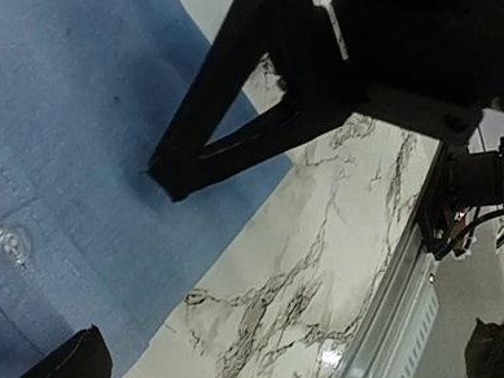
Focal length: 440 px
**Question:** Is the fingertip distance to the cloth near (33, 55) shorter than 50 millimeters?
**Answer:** no

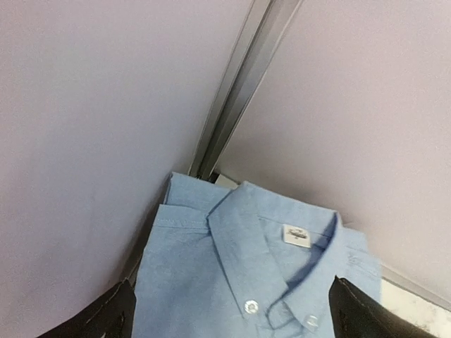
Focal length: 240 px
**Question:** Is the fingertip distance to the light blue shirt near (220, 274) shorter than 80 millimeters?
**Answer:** no

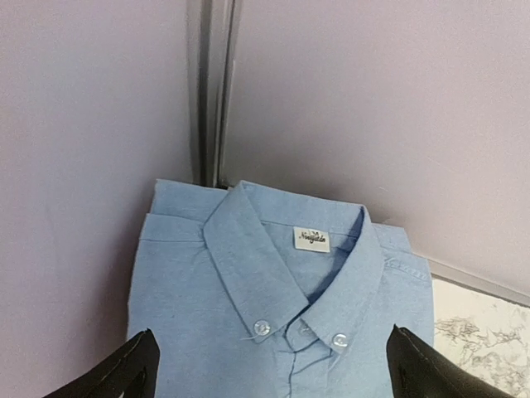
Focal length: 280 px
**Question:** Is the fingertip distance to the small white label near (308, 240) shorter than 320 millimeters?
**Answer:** yes

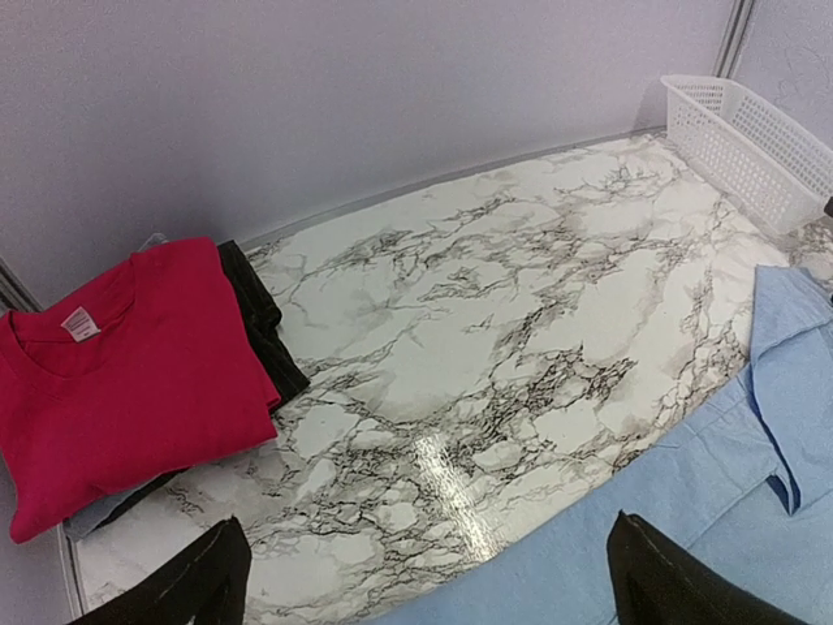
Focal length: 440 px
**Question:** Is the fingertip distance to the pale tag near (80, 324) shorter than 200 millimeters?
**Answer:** no

